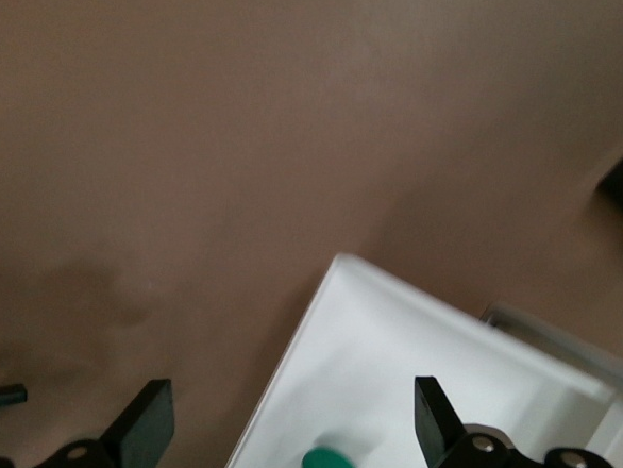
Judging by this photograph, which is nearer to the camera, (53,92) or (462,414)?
(53,92)

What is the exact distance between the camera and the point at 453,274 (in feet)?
1.198

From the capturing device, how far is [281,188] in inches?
13.75

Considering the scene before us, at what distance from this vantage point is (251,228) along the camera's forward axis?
0.353m

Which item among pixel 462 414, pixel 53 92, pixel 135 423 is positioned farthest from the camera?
pixel 462 414

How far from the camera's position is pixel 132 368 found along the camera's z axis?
0.361 m

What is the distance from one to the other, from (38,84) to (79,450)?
1.064 feet

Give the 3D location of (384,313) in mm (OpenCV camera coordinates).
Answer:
(62, 68, 352)

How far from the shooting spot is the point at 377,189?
0.353m

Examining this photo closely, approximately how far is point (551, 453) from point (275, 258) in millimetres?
276

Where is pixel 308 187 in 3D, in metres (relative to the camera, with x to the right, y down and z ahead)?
(-0.002, -0.039, 0.350)

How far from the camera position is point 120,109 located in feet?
1.099

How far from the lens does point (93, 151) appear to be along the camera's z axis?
337mm

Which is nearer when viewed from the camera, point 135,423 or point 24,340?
point 135,423

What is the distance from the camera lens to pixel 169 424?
0.148m

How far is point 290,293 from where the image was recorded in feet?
1.185

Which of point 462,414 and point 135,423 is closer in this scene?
point 135,423

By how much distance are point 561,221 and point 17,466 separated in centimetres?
53.4

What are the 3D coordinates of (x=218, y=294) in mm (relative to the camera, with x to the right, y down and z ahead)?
(-81, 52, 358)

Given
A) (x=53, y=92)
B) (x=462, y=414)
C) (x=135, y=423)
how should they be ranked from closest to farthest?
1. (x=135, y=423)
2. (x=53, y=92)
3. (x=462, y=414)

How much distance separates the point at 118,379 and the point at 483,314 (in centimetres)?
33.0

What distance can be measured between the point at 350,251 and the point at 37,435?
1.050 feet

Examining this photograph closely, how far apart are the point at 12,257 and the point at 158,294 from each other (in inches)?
4.85
